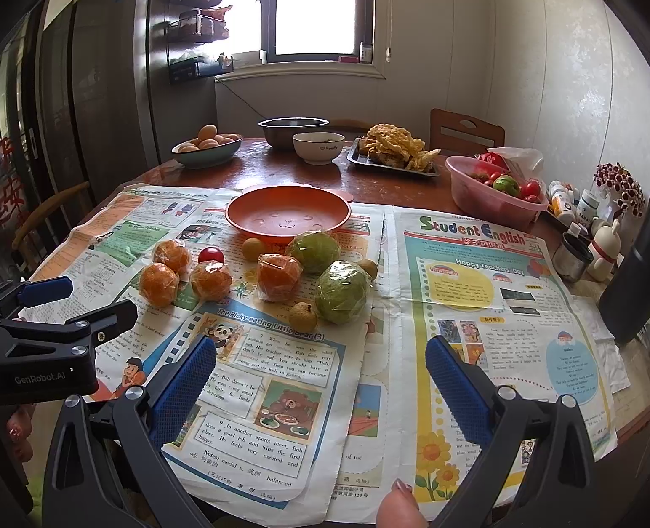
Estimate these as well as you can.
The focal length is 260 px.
| depth at the point at (376, 400) | 0.163 meters |
| sensor-to-point at (507, 380) distance | 0.166 meters |
| the point at (137, 246) depth (from camera) | 0.289 meters |
| estimated depth of the point at (402, 208) | 0.379 meters |
| the point at (317, 84)–the point at (376, 400) distance | 1.408 meters |
